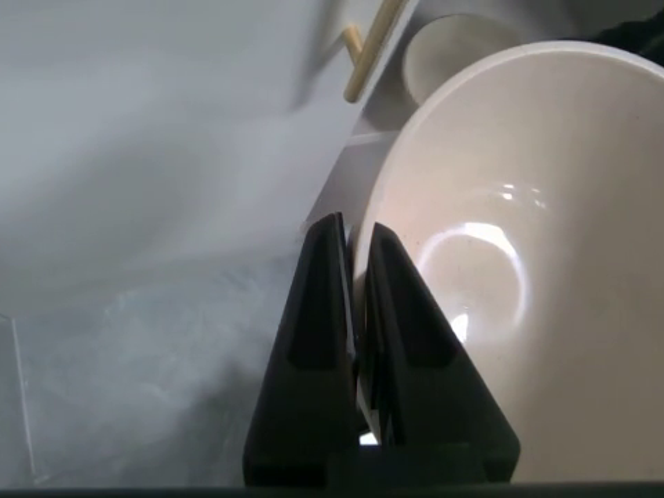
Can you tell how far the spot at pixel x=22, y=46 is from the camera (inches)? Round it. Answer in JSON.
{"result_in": 7}
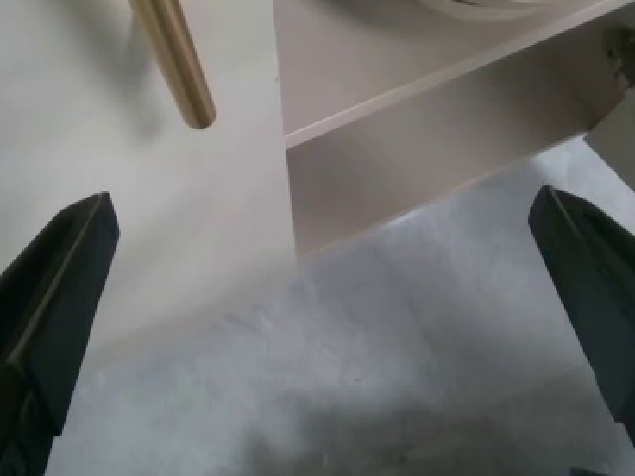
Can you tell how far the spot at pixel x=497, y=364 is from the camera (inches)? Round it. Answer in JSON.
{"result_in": 27}
